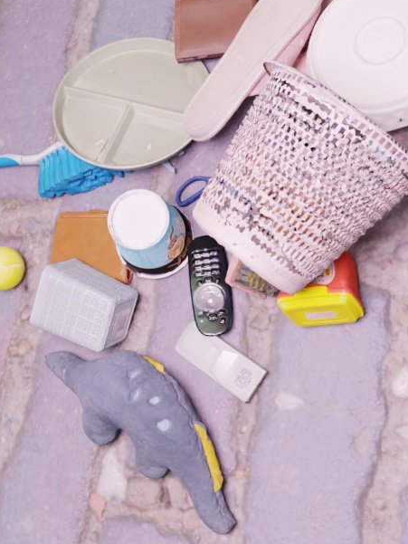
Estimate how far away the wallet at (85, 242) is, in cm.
118.9
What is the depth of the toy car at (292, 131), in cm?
107.7
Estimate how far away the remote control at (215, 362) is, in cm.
105.6
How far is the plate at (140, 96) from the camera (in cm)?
117.6
